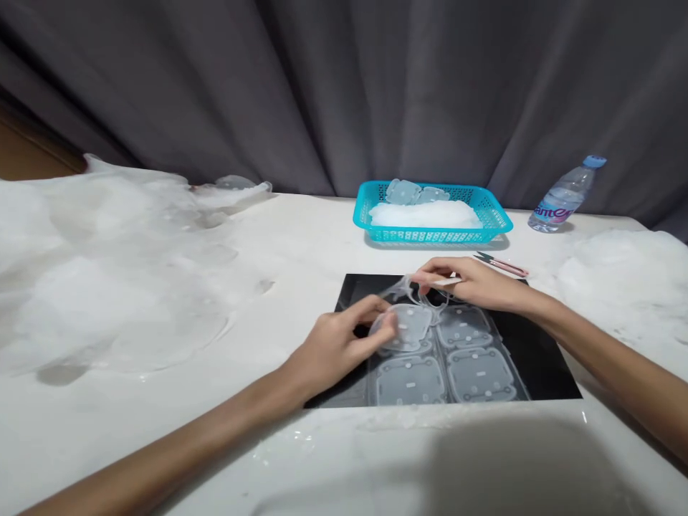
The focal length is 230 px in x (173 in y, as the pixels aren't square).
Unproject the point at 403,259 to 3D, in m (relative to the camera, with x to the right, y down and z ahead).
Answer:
(0.100, 0.005, 0.393)

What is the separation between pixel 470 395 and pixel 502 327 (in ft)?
0.37

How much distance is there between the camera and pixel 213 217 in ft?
1.62

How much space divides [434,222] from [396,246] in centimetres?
9.8

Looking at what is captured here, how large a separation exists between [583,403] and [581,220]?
1.696ft

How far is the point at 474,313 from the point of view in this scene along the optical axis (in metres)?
0.28

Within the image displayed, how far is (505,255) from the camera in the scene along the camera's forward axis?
1.181 ft

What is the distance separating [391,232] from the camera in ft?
1.27

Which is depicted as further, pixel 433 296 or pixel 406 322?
pixel 433 296

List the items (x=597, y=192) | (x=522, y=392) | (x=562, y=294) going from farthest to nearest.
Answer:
1. (x=597, y=192)
2. (x=562, y=294)
3. (x=522, y=392)

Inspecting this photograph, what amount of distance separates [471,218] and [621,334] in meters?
0.34

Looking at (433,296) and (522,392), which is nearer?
(522,392)

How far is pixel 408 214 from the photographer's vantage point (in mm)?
438

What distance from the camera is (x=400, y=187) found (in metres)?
0.48

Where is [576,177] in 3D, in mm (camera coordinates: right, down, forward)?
(402, -197, 299)

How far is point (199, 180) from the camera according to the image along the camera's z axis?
0.61 meters

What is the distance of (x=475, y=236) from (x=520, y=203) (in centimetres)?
23.3

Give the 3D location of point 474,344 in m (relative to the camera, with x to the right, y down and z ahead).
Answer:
(0.156, 0.146, 0.254)

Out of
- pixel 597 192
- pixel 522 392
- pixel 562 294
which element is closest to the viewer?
pixel 522 392

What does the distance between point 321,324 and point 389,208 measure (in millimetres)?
318

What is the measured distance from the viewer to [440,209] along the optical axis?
415 mm

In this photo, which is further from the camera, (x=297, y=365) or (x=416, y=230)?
(x=416, y=230)

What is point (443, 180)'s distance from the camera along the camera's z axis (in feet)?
1.47
